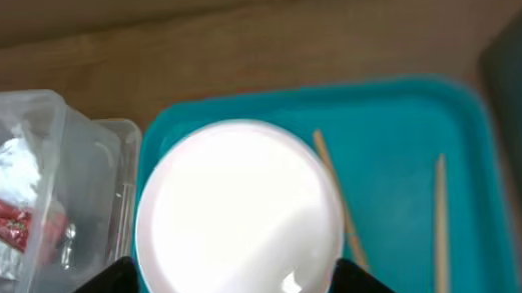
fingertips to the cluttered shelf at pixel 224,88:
cluttered shelf not visible
tool tip to the pale pink-white plate at pixel 236,226:
0.203 m
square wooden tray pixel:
no square wooden tray in view
